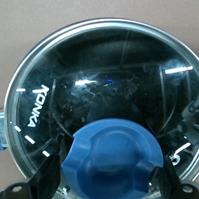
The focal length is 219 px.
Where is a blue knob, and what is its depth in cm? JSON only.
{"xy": [110, 160], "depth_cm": 13.7}
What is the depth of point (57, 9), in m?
0.23
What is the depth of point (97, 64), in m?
0.16
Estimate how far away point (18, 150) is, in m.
0.18
